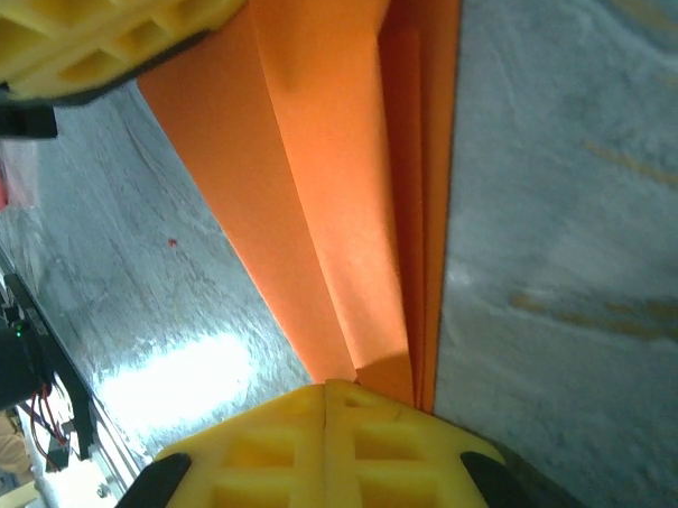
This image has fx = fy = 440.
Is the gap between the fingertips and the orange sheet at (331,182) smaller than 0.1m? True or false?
True
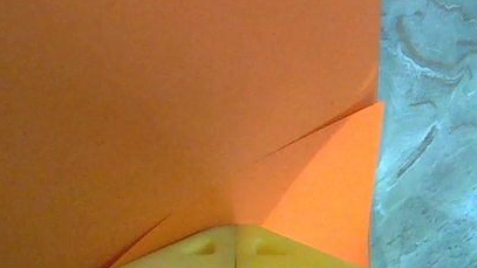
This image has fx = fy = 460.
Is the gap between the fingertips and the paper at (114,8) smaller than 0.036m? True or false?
False
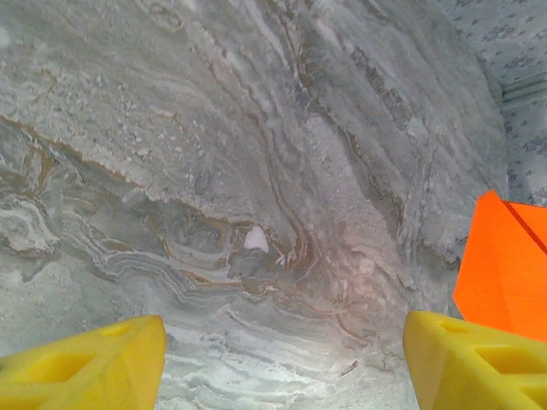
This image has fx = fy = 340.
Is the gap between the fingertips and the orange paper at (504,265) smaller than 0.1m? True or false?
False
